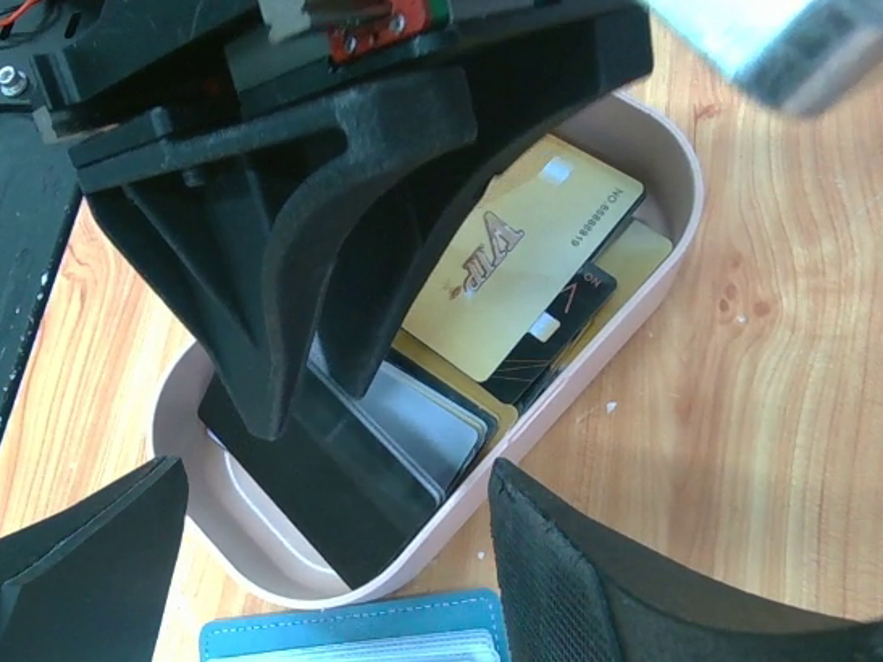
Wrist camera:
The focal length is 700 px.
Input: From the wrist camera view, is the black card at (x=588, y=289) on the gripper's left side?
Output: nope
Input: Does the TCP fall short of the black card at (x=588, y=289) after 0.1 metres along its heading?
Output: nope
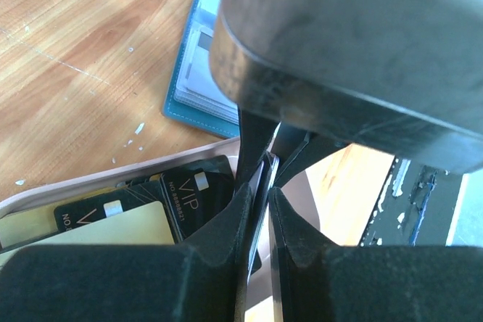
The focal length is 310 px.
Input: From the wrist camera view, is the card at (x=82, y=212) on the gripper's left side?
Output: yep
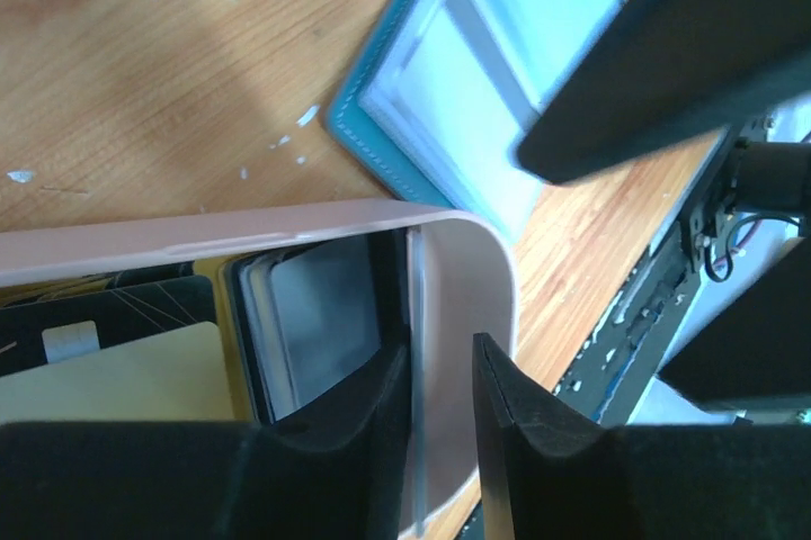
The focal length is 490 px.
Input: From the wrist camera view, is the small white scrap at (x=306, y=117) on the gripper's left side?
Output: yep
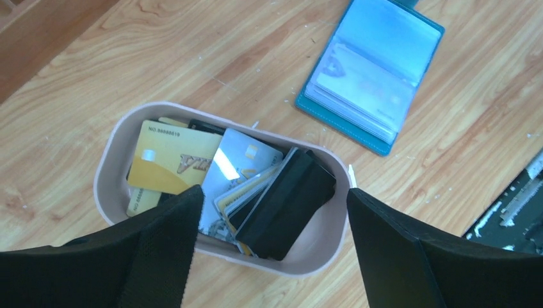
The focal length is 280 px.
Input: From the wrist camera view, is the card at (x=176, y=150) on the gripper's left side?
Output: yep
